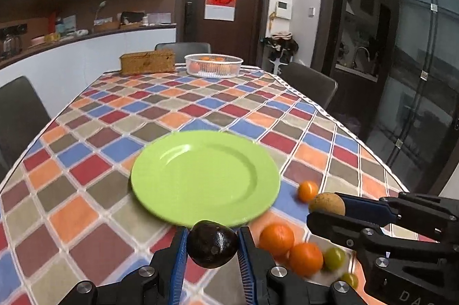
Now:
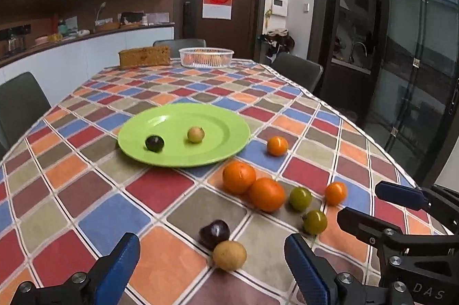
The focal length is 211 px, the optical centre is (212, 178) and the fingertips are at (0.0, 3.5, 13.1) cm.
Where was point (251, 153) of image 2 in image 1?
[281, 198]
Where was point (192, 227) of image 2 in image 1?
[232, 299]
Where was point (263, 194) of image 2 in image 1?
[302, 261]
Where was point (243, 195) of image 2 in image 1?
[279, 256]
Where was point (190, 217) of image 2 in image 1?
[228, 288]
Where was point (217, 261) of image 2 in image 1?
out of view
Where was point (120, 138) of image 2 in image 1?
[133, 178]
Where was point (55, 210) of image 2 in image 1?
[69, 274]
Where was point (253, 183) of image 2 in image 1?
[292, 247]
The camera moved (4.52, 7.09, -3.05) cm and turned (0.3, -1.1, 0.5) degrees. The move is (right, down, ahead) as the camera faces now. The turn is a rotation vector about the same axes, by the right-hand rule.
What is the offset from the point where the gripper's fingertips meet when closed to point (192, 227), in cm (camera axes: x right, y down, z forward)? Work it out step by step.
Match in image 1: (232, 299)
Lens distortion: too large to triangulate
Depth by eye ≈ 21.6 cm
Right of the camera = (x - centre x) * depth / focal length = (192 - 212) * 21.6 / 211 = -2.0 cm
Down from the camera = (y - centre y) * depth / focal length = (227 - 178) * 21.6 / 211 = 5.0 cm
Offset = (right, down, depth) - fingertips = (-2.0, 5.0, 21.6) - (0.0, 3.5, 13.1) = (-2.0, 1.5, 8.5) cm
Is that point where the fingertips would close? no
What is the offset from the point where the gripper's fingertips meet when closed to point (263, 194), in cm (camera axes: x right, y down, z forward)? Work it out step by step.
Match in image 1: (302, 261)
Lens distortion: too large to triangulate
Depth by eye ≈ 21.8 cm
Right of the camera = (x - centre x) * depth / focal length = (263 - 212) * 21.8 / 211 = 5.3 cm
Down from the camera = (y - centre y) * depth / focal length = (194 - 178) * 21.8 / 211 = 1.7 cm
Offset = (right, down, depth) - fingertips = (5.3, 1.7, 21.8) - (0.0, 3.5, 13.1) = (5.3, -1.8, 8.7) cm
Is that point where the fingertips would close? no
